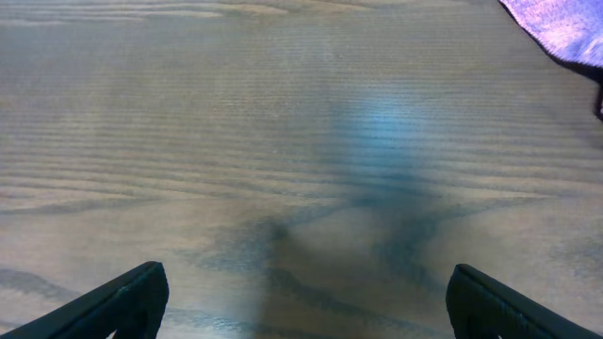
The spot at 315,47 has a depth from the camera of 0.256 m.
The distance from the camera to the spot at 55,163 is 0.225 m.
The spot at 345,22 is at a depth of 0.266 m.
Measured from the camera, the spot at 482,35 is 0.248 m away.
